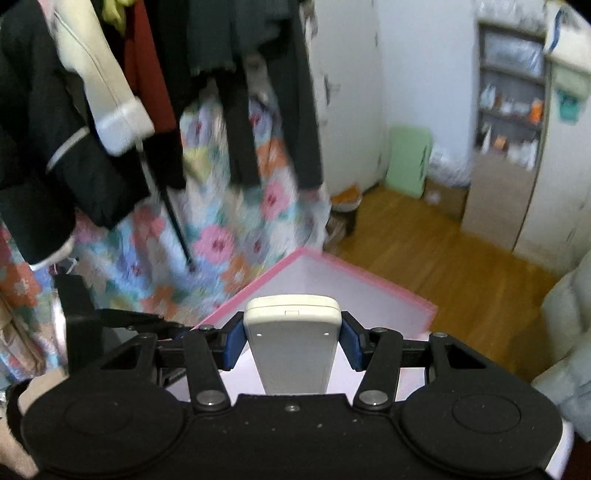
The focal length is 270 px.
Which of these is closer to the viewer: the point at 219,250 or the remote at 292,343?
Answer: The remote at 292,343
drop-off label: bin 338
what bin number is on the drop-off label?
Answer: bin 338
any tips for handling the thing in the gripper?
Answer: hold it gently but firmly by its sides, since its smooth surface could slip.
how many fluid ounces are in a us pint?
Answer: 16 fluid ounces
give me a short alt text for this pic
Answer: a black gripper holds a smooth white object above a pink-edged container in a room with hanging clothes and a wooden floor.
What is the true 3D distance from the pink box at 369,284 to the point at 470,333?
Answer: 46.5 inches
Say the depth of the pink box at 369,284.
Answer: 13.4 inches
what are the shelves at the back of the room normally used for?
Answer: they're for storing and organizing small household items.
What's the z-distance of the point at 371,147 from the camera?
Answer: 83.0 inches
